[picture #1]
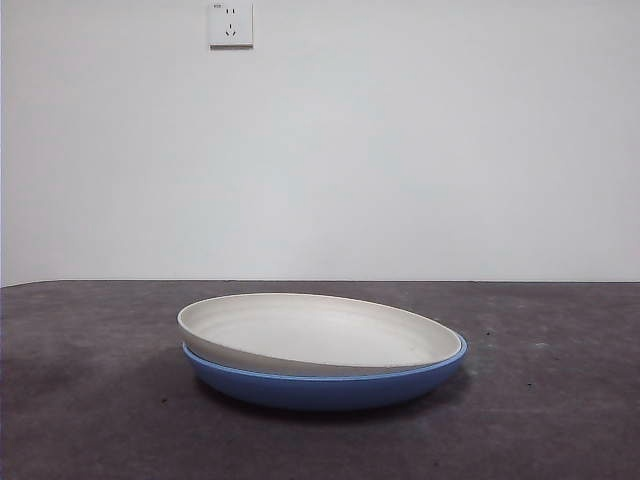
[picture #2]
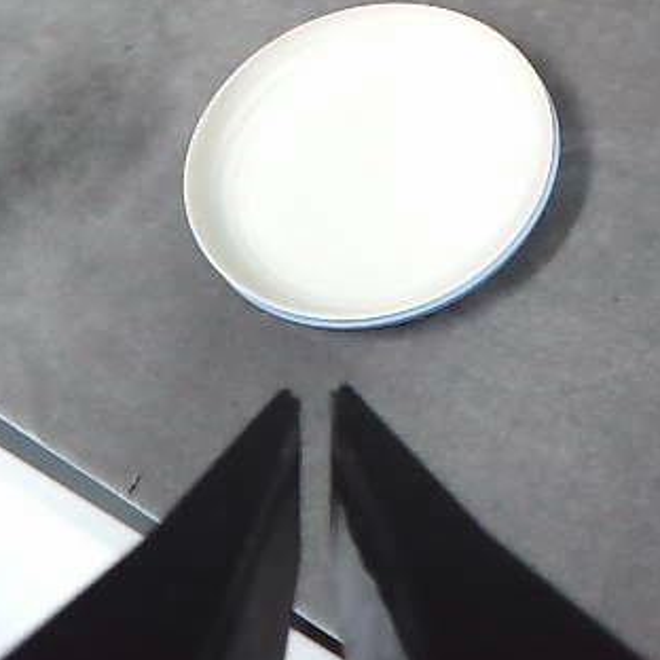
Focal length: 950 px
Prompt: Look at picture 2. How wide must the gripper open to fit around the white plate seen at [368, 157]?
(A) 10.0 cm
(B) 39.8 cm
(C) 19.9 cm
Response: C

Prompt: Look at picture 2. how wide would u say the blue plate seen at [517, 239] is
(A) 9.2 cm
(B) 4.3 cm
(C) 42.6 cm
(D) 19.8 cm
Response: D

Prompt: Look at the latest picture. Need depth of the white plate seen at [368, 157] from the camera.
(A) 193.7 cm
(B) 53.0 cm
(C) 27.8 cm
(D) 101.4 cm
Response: B

